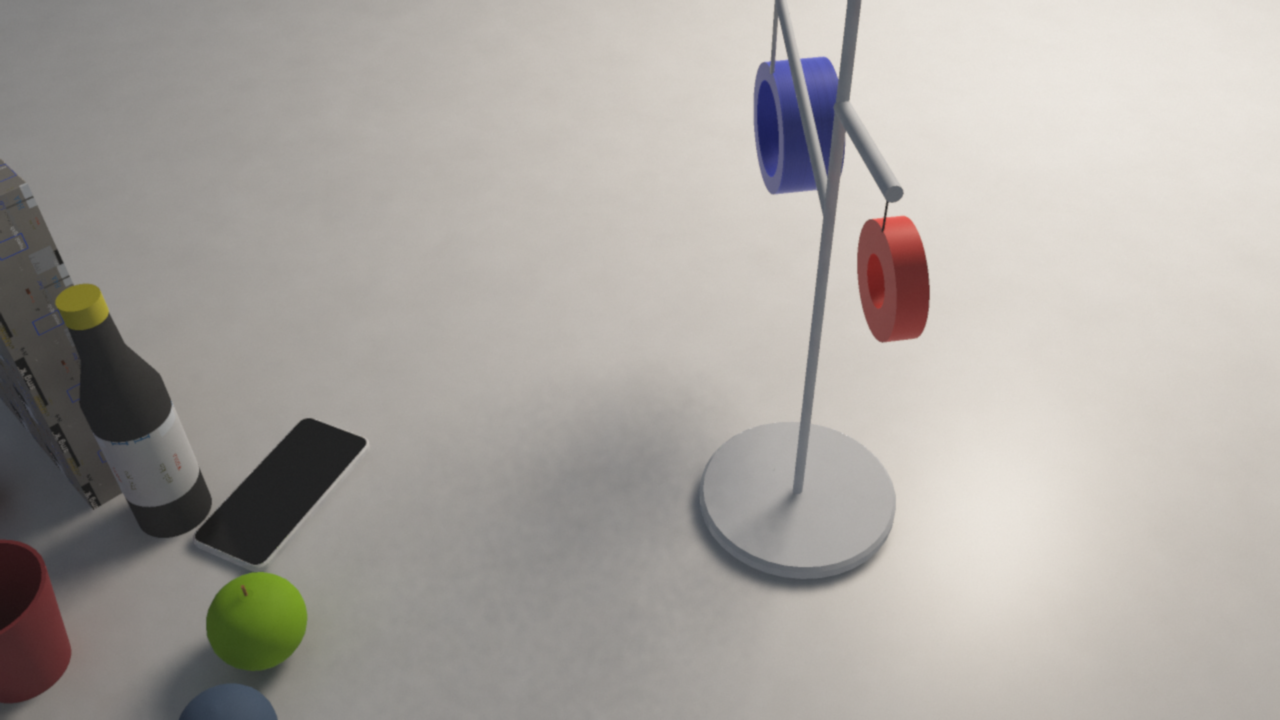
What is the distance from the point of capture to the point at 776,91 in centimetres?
88.7

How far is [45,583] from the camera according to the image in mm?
812

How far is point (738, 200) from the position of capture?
4.177 ft

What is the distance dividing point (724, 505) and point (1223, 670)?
0.383 meters

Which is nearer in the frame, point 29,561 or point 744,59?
point 29,561

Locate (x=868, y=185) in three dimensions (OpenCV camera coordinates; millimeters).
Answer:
(251, -192, 1289)

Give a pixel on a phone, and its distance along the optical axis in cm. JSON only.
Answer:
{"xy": [281, 494], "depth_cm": 97.2}

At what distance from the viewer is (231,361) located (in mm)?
1102

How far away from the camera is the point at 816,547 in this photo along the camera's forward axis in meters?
0.916

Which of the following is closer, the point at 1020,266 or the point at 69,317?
the point at 69,317

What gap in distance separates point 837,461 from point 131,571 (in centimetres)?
57.6

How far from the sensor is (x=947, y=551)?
92.8cm

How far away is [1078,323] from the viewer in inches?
44.09

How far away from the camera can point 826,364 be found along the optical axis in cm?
108.5

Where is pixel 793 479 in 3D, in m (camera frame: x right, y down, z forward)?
(0.127, 0.098, 0.967)

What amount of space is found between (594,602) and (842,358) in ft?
1.143

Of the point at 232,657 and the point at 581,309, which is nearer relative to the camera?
the point at 232,657

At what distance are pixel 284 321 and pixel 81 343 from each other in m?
0.322
